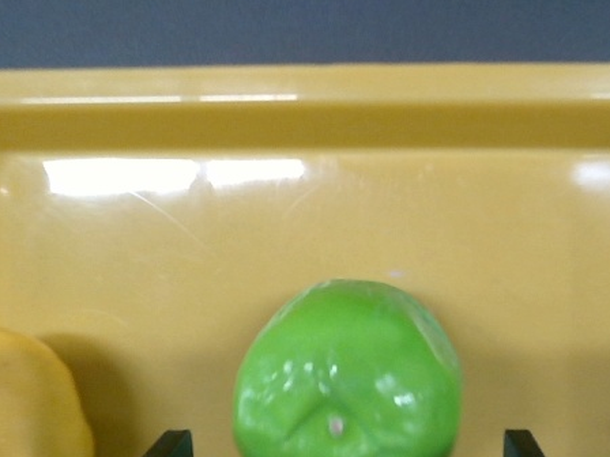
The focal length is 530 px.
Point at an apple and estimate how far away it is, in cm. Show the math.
Pixel: (345, 401)
Endpoints: (234, 402), (460, 402)
Size in pixels = 460 - 234 = 226 px
Actual size: about 6.3 cm
Distance from the camera = focal length * actual size / size in pixels = 530 * 6.3 / 226 = 14.8 cm
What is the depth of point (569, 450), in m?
0.206
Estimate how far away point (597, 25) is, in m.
0.207
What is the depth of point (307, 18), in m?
0.211
